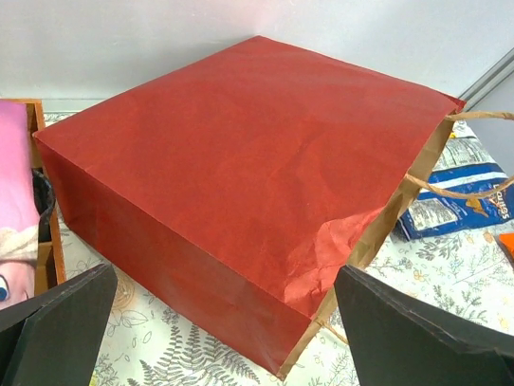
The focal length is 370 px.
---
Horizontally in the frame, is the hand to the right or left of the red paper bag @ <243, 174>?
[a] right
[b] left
[b]
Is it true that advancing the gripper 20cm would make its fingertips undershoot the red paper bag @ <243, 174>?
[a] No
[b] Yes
[a]
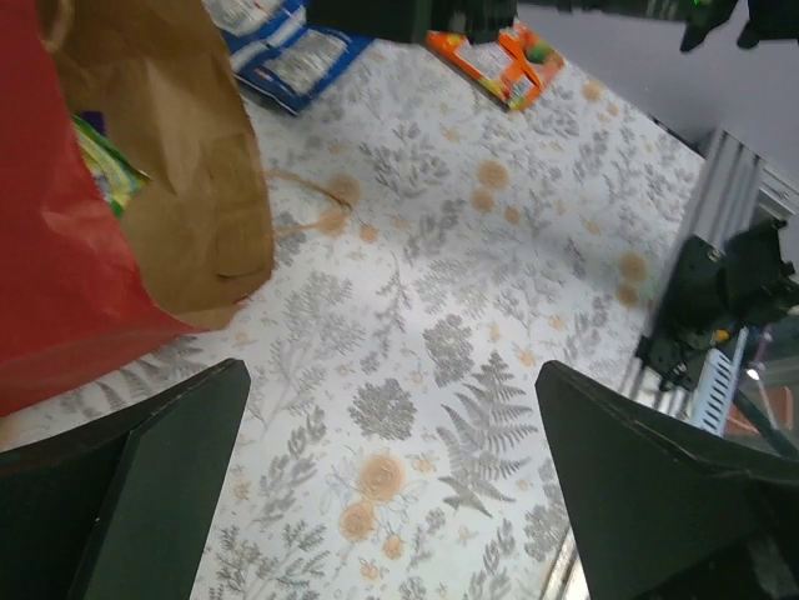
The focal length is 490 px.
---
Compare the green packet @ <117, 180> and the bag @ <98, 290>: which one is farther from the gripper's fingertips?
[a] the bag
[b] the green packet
[b]
